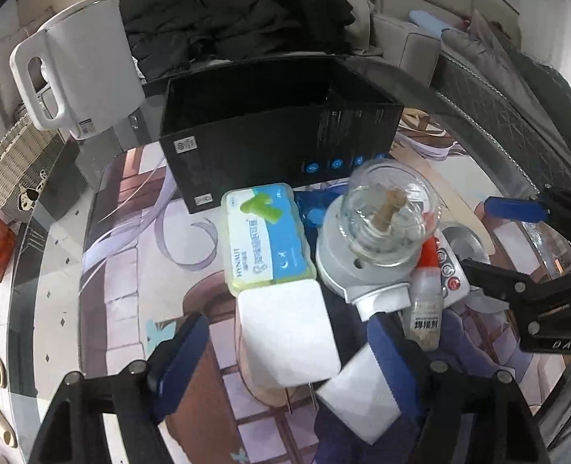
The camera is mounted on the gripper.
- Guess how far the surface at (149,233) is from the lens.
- 175 millimetres
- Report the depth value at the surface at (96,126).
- 270 millimetres
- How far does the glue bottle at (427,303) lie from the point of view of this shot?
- 123 millimetres
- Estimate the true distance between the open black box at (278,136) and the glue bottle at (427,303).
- 136 millimetres
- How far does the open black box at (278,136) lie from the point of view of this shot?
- 151 millimetres
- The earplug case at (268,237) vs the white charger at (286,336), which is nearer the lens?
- The white charger
